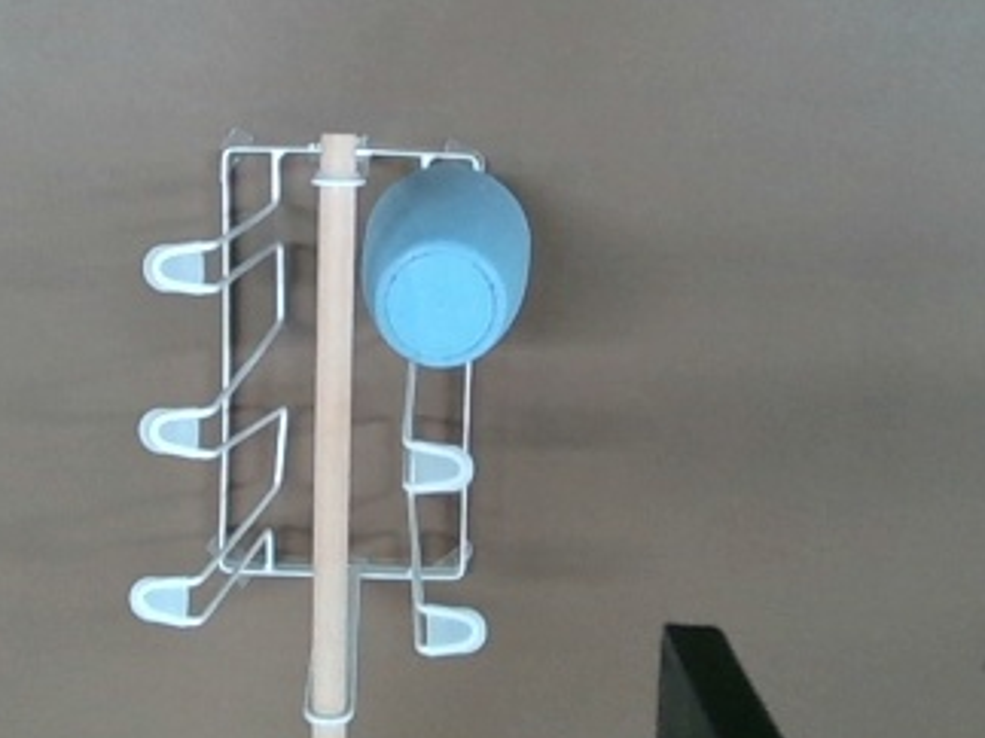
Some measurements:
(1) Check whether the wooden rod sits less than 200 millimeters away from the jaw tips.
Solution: no
